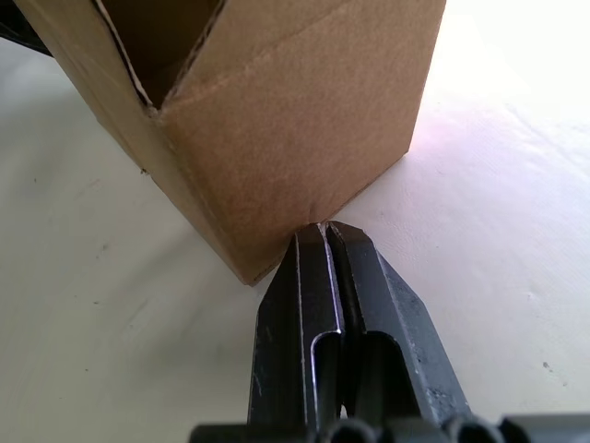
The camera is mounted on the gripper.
**Question:** Which object, point [475, 113] or point [520, 363], has more distance to the camera? Return JSON.
**Answer:** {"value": "point [475, 113]"}

**Question:** Taking 2.4cm as the threshold, is point [184, 88] beyond it from the camera? Return JSON.
**Answer:** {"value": true}

**Question:** If I'm looking through this camera, how far away is point [312, 33]? Answer in cm. Return JSON.
**Answer:** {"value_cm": 5.9}

**Question:** If you stretched a string from point [130, 293] straight to point [535, 222], how long would it be? Answer in cm. Return JSON.
**Answer:** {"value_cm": 11.9}

**Question:** What's the camera's distance to point [535, 222]? Answer in cm. Return JSON.
**Answer:** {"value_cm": 10.3}

**Question:** Relative to the camera, is point [130, 293] nearer than point [312, 144]? Return JSON.
**Answer:** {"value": false}

**Question:** If I drew a straight line from point [312, 33] to point [184, 88], how long would it be? Answer in cm. Return JSON.
**Answer:** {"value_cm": 2.4}

